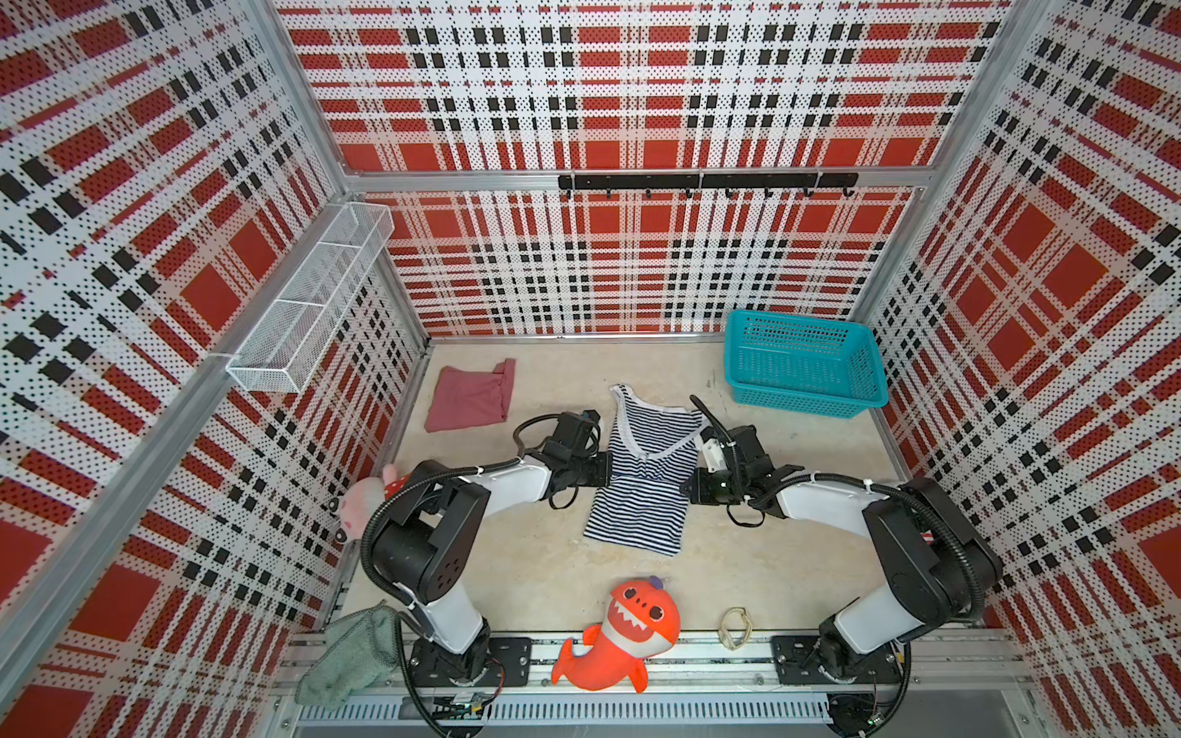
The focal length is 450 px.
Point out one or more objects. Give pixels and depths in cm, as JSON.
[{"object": "maroon tank top", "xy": [460, 398], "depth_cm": 109.0}, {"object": "white wire mesh shelf", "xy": [277, 355], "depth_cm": 69.3}, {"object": "red shark plush toy", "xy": [647, 607], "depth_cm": 72.2}]
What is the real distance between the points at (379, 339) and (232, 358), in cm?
46.0
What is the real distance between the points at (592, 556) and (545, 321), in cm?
66.2
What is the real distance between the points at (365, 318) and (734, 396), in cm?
87.3
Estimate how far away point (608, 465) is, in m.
0.844
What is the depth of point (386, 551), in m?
0.478
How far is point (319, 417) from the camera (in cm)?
85.6
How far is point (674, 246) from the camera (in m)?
1.076
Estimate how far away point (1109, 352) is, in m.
0.612
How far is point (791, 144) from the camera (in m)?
0.882
